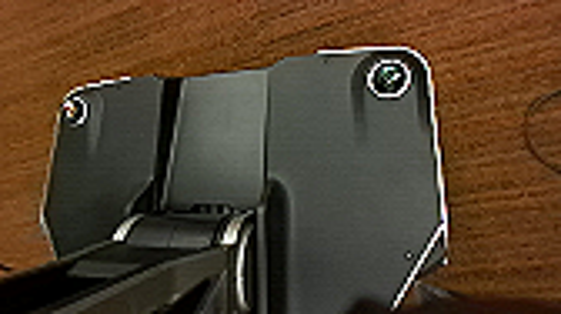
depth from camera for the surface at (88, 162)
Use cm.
52.3cm.
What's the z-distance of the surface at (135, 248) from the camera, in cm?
32.8cm.
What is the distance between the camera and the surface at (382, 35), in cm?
62.0cm.
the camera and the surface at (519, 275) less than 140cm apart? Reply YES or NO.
YES.
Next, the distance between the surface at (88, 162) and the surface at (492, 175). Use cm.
74.5cm.
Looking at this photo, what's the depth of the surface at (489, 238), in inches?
22.6in.
